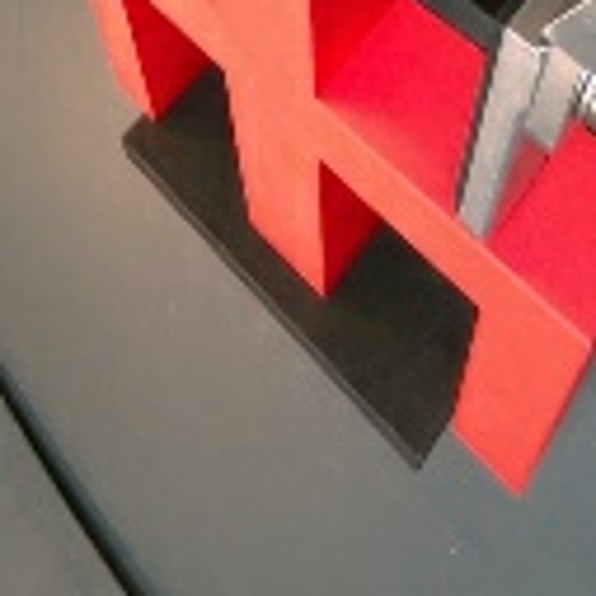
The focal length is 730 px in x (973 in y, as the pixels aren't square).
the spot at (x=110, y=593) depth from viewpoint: 31.8 centimetres
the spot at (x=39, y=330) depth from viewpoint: 33.7 centimetres
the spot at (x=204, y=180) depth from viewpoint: 22.5 centimetres
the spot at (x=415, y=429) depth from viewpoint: 19.4 centimetres
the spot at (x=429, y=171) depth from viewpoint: 14.1 centimetres
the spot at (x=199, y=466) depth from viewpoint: 29.2 centimetres
